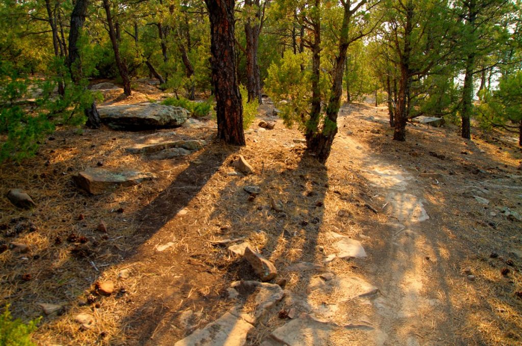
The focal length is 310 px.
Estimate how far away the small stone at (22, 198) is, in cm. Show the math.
Edge pixels: (9, 190), (31, 207)
True size ≈ 34.5 cm
Apparent size = √((31 - 9)² + (207 - 190)²) = 28 px
Distance = focal length × true size / apparent size = 310 × 34.5 / 28 = 382.0 cm
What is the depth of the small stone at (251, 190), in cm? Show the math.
Edge pixels: (243, 189), (260, 190)
True size ≈ 29.0 cm
Apparent size = √((260 - 243)² + (190 - 189)²) = 17 px
Distance = focal length × true size / apparent size = 310 × 29.0 / 17 = 528.8 cm
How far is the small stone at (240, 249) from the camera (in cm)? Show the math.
Edge pixels: (229, 251), (250, 246)
True size ≈ 26.3 cm
Apparent size = √((250 - 229)² + (251 - 246)²) = 22 px
Distance = focal length × true size / apparent size = 310 × 26.3 / 22 = 370.6 cm
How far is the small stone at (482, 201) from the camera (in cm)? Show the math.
Edge pixels: (473, 197), (489, 201)
True size ≈ 34.5 cm
Apparent size = √((489 - 473)² + (201 - 197)²) = 16 px
Distance = focal length × true size / apparent size = 310 × 34.5 / 16 = 668.4 cm
